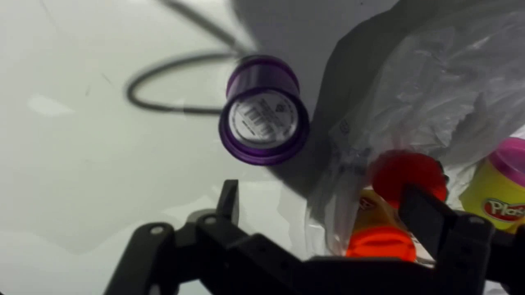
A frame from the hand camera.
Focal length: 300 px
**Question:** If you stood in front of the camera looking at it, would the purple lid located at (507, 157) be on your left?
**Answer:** yes

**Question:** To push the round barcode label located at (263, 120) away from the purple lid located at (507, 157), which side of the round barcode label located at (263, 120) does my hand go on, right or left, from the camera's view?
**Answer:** right

